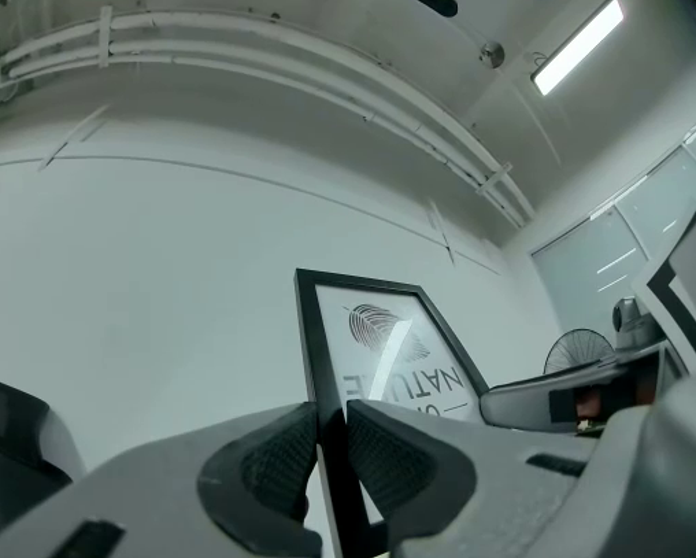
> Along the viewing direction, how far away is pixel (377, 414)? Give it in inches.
Depth: 3.3 inches.
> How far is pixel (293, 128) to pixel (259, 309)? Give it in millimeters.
I'd say 1431 millimeters.
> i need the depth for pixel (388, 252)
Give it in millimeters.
Around 1069 millimeters.
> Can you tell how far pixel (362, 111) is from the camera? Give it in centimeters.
Its depth is about 112.9 centimeters.
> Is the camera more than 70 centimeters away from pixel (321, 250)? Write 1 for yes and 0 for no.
1
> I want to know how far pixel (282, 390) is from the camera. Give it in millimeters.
Maybe 527 millimeters.
